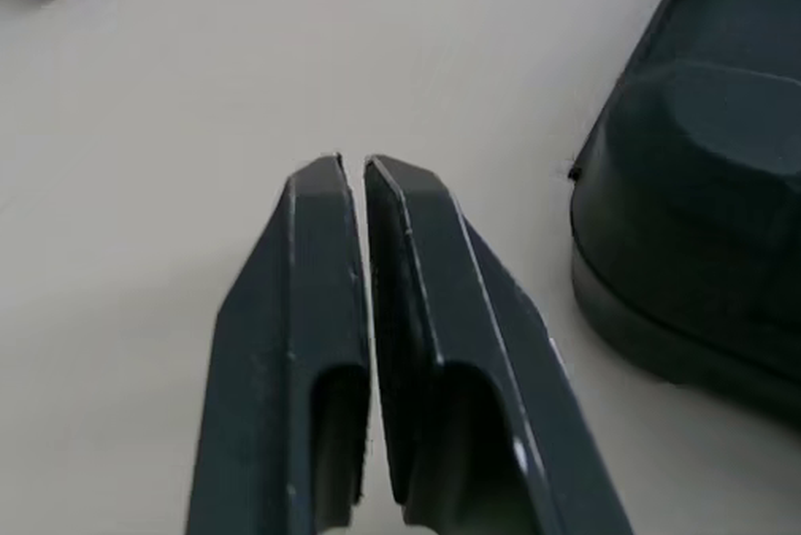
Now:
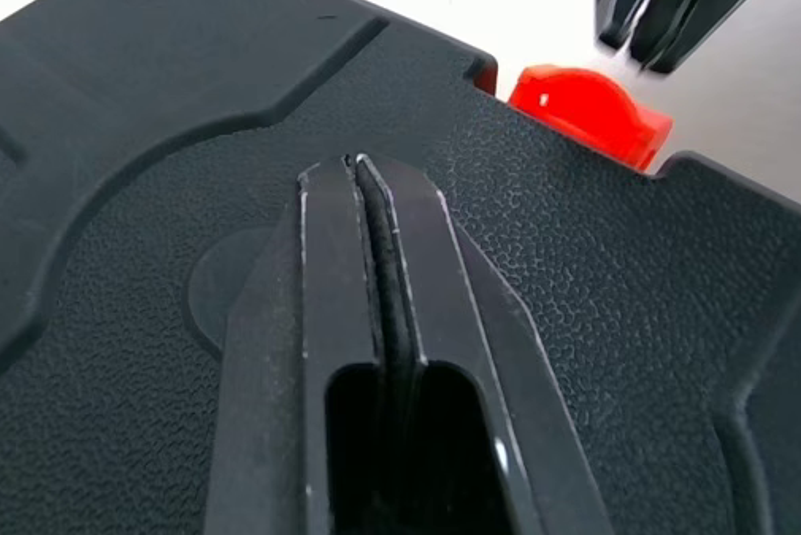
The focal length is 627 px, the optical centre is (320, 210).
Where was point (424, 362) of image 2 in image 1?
on the gripper
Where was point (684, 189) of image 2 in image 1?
out of view
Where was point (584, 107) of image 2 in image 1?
out of view
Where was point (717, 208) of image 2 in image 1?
out of view
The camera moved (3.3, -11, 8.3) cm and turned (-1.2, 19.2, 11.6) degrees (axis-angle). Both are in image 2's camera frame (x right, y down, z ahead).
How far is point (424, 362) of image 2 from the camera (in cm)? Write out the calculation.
Match in image 1: it moves with the camera, so can't triangulate
Depth: about 5.7 cm
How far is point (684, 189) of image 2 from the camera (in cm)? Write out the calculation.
Match in image 1: out of view, so can't triangulate
Depth: about 11.0 cm
